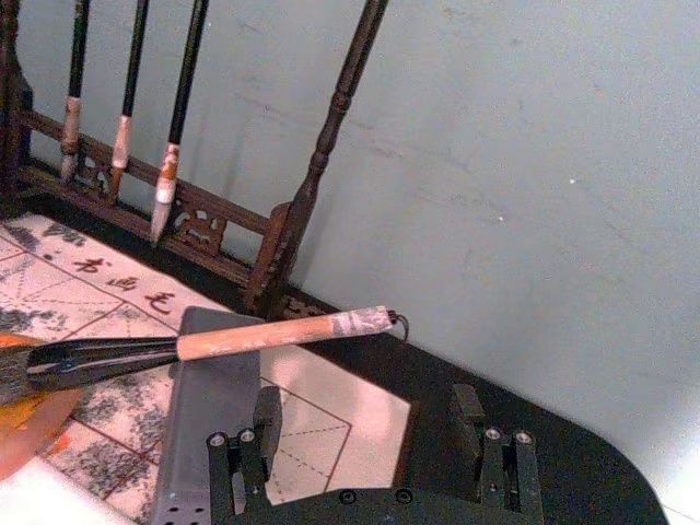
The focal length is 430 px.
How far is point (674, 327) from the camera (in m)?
0.374
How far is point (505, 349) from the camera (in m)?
0.427
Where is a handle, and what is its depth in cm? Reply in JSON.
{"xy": [365, 322], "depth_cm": 23.1}
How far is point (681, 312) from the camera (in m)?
0.368
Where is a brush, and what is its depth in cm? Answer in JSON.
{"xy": [61, 365], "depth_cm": 21.4}
